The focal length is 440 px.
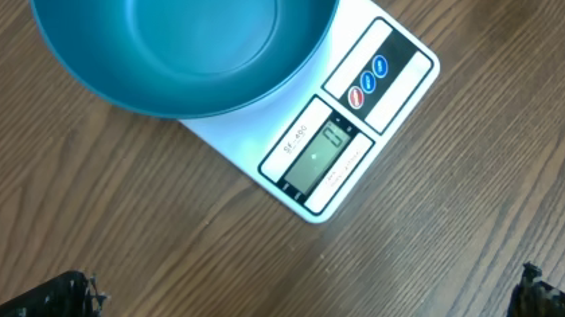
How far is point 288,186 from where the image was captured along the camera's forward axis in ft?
1.003

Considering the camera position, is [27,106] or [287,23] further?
[27,106]

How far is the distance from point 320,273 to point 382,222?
0.192ft

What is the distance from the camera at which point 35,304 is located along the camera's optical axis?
80 millimetres

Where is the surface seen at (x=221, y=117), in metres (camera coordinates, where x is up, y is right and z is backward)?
(0.029, -0.042, -0.306)

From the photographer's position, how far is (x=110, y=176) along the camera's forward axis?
33.0 centimetres

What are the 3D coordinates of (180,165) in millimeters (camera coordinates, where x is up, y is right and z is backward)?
(-5, -74, -328)

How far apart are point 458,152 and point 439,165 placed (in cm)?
1.8

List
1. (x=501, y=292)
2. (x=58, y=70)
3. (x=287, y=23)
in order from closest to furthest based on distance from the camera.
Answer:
(x=287, y=23)
(x=501, y=292)
(x=58, y=70)

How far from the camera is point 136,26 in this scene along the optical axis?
0.291 meters

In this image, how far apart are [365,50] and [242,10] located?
0.090 m

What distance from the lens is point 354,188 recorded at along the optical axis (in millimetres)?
323

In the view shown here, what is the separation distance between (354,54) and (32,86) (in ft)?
0.789

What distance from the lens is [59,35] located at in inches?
9.38

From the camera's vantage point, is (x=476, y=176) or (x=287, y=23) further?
(x=476, y=176)

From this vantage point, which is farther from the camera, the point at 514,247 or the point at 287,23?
the point at 514,247

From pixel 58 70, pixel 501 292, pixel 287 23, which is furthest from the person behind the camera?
pixel 58 70

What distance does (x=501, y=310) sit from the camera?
314 millimetres

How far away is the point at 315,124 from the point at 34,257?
0.226 meters

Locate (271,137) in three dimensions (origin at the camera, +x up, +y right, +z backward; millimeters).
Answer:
(15, -7, -304)

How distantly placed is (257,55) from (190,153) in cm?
9.1

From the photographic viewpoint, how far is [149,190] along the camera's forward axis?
32.8 centimetres

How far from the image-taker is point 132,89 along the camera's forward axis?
260mm
